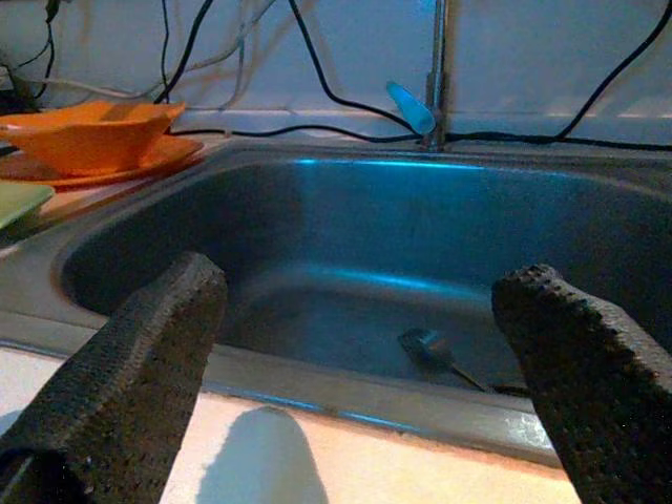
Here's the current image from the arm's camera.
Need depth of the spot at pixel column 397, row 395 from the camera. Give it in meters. 0.150 m
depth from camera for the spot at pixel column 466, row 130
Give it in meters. 0.511 m
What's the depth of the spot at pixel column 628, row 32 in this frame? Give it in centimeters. 42.2 cm
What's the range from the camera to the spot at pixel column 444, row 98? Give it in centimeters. 47.3 cm
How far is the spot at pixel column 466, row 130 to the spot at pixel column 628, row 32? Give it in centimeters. 17.9 cm
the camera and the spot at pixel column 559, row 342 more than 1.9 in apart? yes
